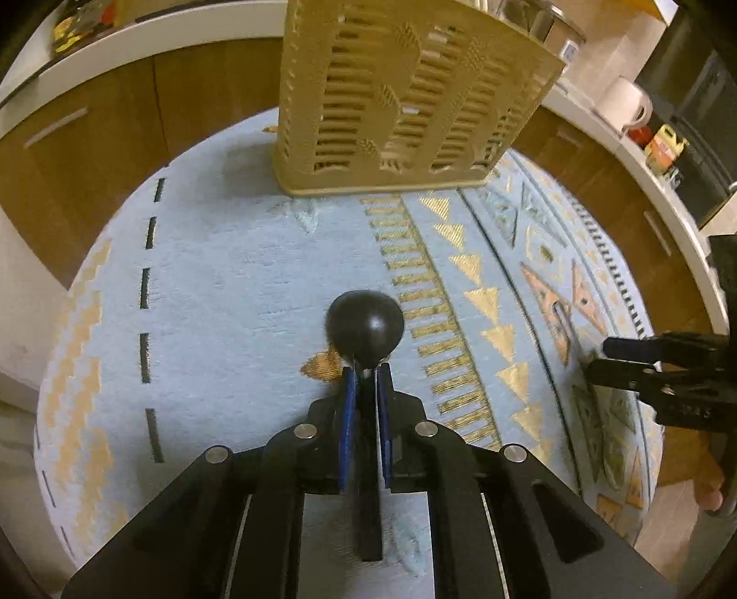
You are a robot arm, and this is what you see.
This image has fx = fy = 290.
(1) From the camera's point of view, is the spot at column 149, row 334 or the spot at column 228, row 81 farther away?
Solution: The spot at column 228, row 81
(2) Which is farther away in this picture, the spot at column 566, row 169 or the rounded bowl at column 365, row 332?
Solution: The spot at column 566, row 169
(3) Please give distance of the spot at column 148, row 190 from the beige slotted plastic utensil basket at column 396, row 98. I need it in cm. No need to be exact. Don't use digits.
Solution: Eighteen centimetres
(4) Which sits in front relative to the camera, the spot at column 446, row 439 or the beige slotted plastic utensil basket at column 396, row 98?
Solution: The spot at column 446, row 439
(5) Is the spot at column 549, row 320 more in the foreground than the spot at column 446, row 494? Yes or no?
Solution: No
